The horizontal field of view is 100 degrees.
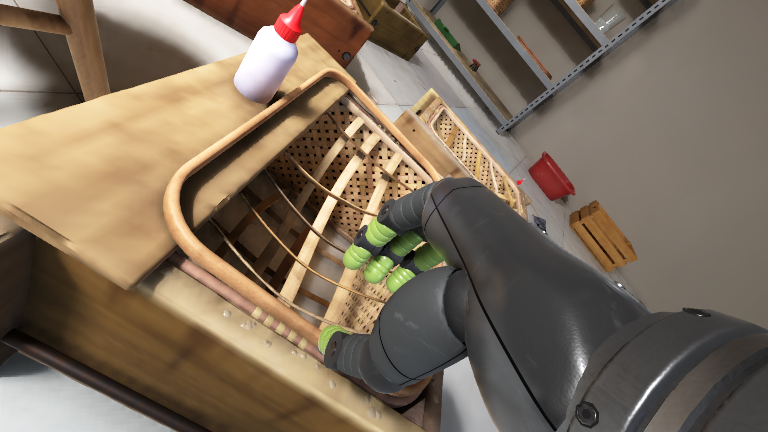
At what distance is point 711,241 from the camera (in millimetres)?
2291

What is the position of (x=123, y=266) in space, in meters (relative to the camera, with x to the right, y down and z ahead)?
(-0.133, 0.026, 0.167)

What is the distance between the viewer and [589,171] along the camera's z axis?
2527 mm

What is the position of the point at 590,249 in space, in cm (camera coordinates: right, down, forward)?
(143.5, 23.3, 226.7)

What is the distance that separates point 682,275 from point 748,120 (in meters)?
1.109

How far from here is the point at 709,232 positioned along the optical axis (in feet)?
7.490

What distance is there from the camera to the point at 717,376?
49 millimetres

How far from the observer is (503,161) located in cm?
198.6

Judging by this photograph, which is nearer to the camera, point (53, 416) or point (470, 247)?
point (470, 247)

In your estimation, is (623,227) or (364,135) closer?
(364,135)

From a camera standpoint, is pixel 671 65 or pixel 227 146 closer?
pixel 227 146

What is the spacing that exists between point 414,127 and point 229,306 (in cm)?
61.5

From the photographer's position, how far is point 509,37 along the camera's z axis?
215.6 centimetres

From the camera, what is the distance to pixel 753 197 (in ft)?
6.990

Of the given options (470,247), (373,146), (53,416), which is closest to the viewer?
(470,247)

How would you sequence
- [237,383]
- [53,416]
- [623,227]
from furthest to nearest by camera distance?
[623,227] → [53,416] → [237,383]

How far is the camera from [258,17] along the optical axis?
775 mm

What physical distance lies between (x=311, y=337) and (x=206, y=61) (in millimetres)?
666

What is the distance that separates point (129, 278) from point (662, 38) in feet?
9.898

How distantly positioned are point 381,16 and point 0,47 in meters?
1.258

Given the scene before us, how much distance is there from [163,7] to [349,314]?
2.334 feet

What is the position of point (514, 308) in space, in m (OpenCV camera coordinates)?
(0.031, 0.022, 0.077)

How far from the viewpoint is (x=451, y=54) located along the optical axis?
7.727 ft
